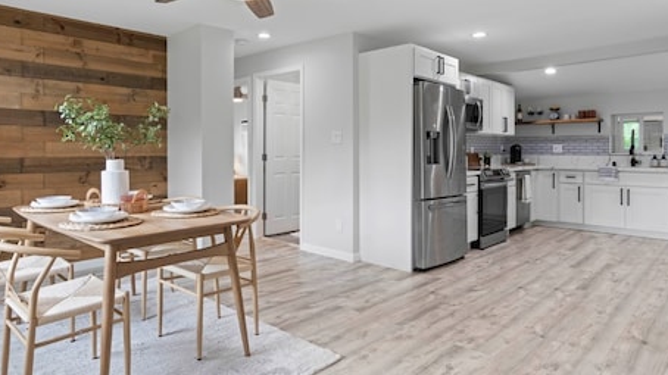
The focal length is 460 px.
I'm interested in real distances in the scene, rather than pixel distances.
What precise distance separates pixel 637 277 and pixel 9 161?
18.1 feet

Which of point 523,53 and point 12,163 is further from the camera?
point 523,53

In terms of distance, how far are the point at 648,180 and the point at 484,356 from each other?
193 inches

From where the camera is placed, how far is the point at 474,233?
539cm

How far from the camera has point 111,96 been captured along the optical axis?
4.09 metres

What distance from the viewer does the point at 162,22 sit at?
156 inches

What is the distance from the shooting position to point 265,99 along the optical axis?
577 cm

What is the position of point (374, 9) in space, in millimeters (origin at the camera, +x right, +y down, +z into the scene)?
(330, -1495, 3820)

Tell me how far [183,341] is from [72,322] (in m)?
0.63

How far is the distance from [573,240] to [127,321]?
18.3 feet

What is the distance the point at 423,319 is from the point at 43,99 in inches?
139

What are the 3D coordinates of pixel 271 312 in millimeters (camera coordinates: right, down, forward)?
(-448, 877, 3217)

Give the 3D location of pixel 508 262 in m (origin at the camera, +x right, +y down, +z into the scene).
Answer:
(1.73, 0.75, 4.83)

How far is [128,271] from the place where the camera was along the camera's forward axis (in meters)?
1.97

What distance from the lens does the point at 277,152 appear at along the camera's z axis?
6.01m

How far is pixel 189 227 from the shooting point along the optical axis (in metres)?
2.15

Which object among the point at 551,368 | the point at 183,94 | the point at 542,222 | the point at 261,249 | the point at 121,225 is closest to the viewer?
the point at 121,225

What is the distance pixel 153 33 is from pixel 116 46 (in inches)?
15.1

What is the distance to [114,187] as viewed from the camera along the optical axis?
2.63m

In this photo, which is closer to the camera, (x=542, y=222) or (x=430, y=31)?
(x=430, y=31)

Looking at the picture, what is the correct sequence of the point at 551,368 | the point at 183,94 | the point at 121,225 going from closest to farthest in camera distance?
the point at 121,225 → the point at 551,368 → the point at 183,94

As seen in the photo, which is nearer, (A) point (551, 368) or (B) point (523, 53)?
(A) point (551, 368)

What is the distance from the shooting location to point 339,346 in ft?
8.88
